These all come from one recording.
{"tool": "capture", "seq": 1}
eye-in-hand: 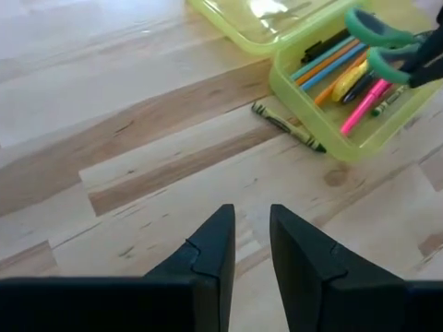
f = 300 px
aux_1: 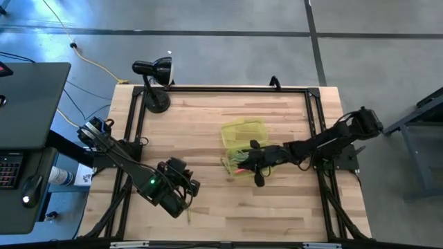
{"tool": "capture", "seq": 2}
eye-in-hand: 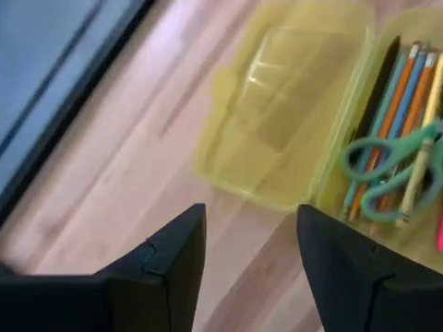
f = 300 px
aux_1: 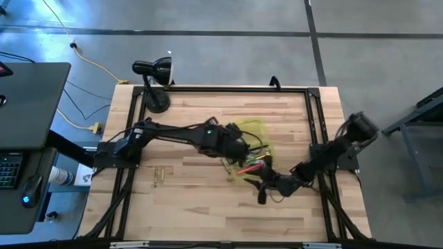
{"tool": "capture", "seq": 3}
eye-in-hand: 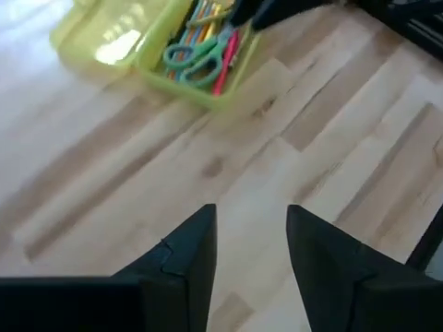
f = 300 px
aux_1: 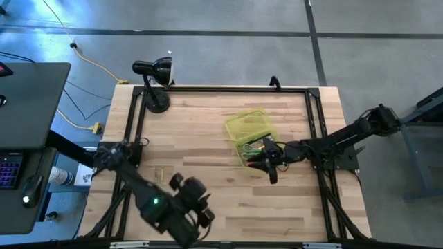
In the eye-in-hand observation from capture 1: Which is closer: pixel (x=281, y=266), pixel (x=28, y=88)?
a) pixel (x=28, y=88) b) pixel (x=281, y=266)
b)
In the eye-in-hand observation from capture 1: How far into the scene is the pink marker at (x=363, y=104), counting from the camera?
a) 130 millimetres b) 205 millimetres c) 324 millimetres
c)
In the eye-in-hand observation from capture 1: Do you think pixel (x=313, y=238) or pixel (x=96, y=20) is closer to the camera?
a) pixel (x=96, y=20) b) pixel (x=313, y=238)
b)
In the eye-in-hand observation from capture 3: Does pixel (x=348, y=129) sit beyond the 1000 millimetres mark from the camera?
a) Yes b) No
b)
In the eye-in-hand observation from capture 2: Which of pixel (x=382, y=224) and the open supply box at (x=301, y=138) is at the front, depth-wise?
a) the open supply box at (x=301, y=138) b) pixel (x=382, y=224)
b)
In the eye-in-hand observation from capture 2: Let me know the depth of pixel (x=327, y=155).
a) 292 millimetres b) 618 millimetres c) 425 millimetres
a)
